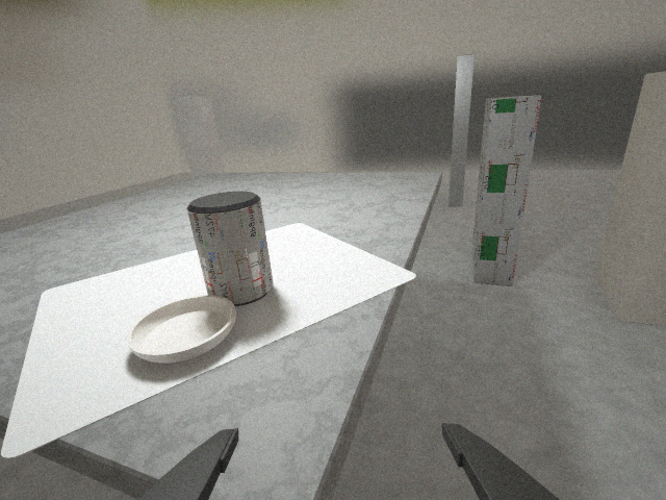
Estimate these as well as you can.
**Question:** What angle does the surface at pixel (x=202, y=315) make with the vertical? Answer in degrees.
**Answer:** 88°

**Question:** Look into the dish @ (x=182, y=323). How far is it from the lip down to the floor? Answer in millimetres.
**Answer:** 13 millimeters

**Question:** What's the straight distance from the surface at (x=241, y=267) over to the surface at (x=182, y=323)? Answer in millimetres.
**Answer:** 78 millimeters

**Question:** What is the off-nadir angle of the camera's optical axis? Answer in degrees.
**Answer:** 67°

